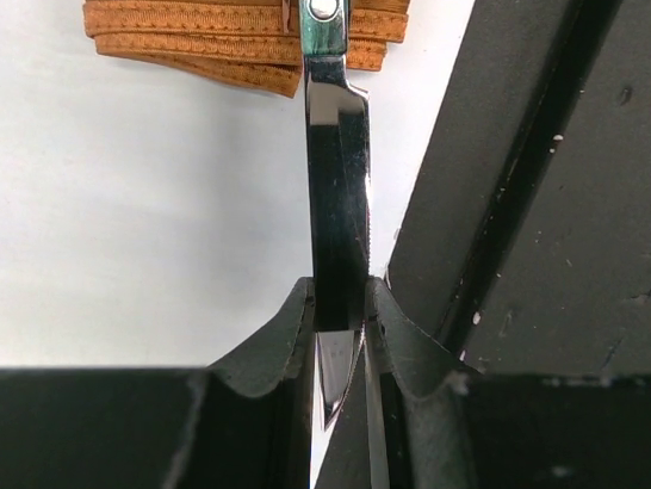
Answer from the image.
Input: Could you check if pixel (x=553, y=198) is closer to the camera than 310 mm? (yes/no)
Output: yes
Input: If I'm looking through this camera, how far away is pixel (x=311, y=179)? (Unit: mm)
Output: about 128 mm
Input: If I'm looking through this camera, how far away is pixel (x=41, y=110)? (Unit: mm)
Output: about 163 mm
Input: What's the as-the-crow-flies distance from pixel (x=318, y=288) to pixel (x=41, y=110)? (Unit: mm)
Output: about 116 mm
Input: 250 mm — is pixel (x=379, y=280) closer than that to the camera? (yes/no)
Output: yes
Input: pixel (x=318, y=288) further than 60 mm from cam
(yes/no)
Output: yes
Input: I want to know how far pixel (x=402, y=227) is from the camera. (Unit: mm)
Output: about 181 mm
